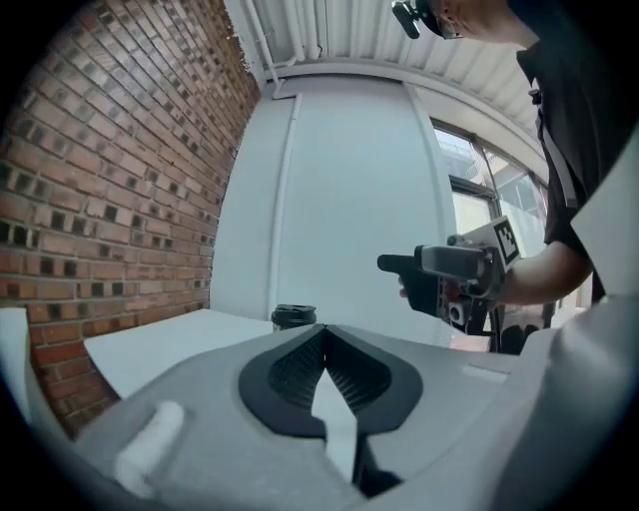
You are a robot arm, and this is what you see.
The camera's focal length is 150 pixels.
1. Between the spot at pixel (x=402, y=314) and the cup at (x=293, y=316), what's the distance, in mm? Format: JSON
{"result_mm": 630}
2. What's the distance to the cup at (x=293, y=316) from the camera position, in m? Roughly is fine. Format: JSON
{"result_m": 0.25}
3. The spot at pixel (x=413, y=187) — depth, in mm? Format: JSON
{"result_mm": 724}
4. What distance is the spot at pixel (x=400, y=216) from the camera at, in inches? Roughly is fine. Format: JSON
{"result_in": 28}
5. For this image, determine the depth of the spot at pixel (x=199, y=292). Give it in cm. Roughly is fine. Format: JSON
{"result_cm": 65}
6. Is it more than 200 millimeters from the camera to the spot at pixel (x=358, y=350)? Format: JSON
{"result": false}
